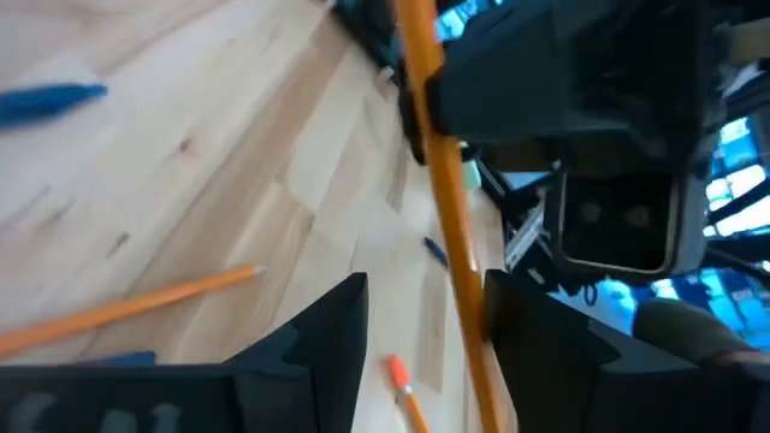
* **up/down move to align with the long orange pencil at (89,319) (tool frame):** Down by 0.04 metres
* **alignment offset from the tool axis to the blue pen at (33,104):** Left by 0.18 metres / up by 0.04 metres
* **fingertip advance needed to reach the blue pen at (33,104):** 0.09 metres
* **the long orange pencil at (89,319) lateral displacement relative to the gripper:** Left by 0.14 metres
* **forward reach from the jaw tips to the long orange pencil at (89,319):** 0.04 metres
